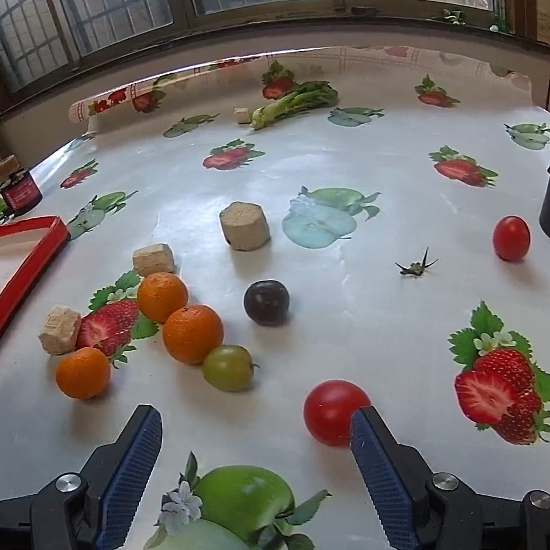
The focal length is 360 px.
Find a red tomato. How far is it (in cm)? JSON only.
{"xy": [330, 405], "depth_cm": 15.6}
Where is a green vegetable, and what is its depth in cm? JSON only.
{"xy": [307, 95], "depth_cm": 45.0}
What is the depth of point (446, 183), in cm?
29.3
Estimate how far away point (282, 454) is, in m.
0.170
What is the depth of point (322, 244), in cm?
26.2
